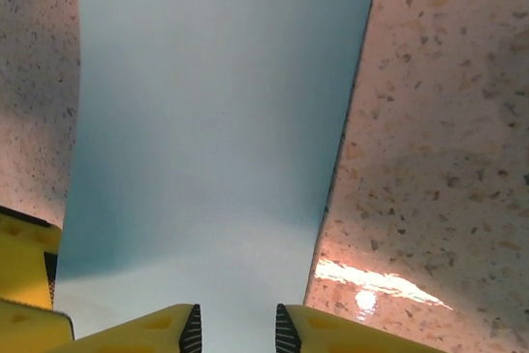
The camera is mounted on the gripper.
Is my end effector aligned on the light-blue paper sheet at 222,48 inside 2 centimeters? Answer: no
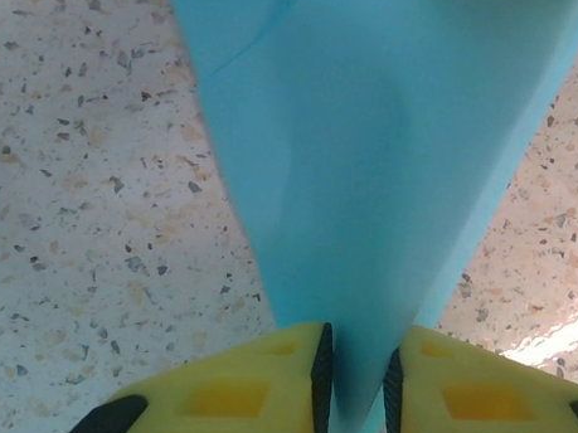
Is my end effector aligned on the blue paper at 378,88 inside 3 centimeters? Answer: no
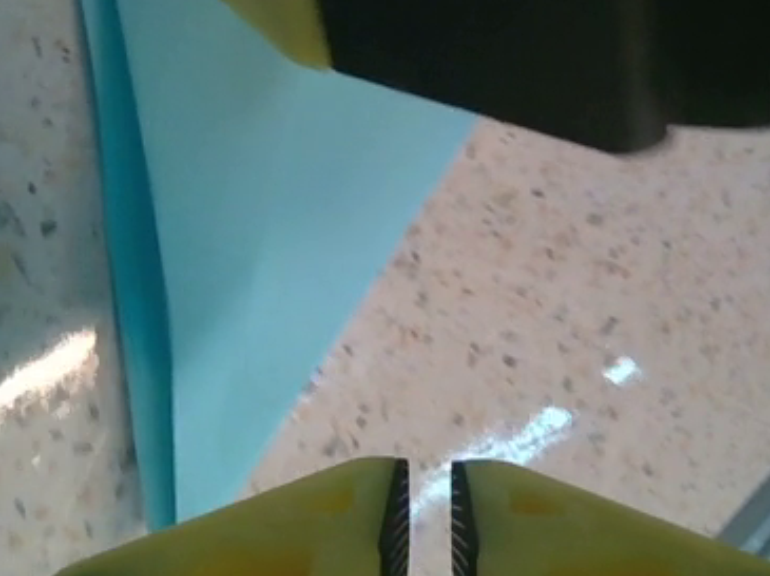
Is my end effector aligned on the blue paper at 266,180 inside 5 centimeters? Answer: yes
